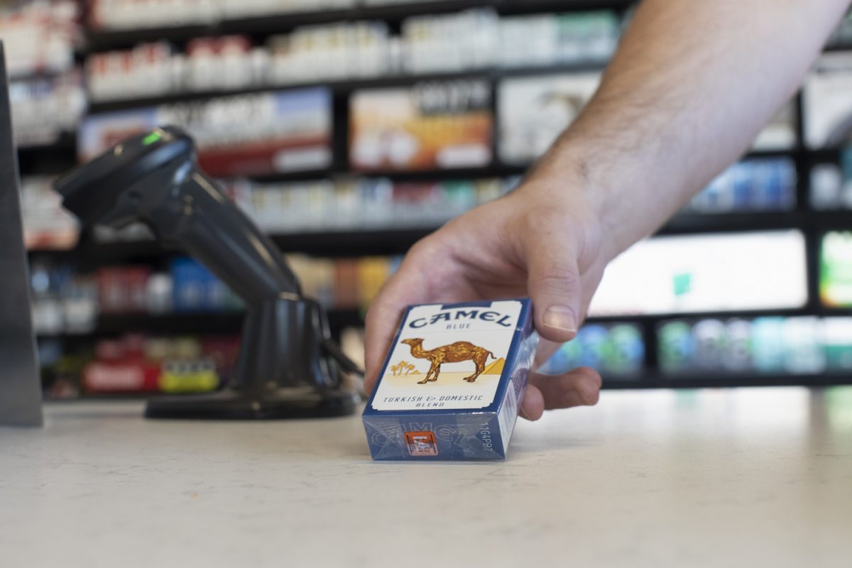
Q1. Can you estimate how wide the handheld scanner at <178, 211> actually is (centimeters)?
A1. 6.0

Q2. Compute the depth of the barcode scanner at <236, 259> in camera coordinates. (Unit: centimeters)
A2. 93.5

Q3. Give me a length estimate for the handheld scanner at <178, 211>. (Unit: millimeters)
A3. 184

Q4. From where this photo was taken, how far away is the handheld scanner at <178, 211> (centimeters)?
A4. 93.5

